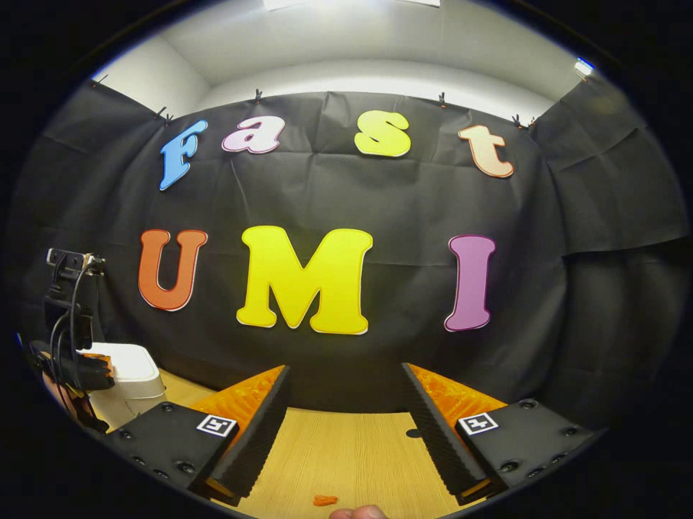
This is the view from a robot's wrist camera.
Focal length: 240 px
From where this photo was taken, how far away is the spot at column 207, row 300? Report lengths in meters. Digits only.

0.585

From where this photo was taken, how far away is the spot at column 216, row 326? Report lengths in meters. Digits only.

0.576

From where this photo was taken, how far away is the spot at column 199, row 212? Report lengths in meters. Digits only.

0.635

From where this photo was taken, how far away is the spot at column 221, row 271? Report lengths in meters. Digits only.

0.601

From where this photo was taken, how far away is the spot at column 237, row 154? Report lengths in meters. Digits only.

0.680

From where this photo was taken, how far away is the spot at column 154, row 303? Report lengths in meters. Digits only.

0.570

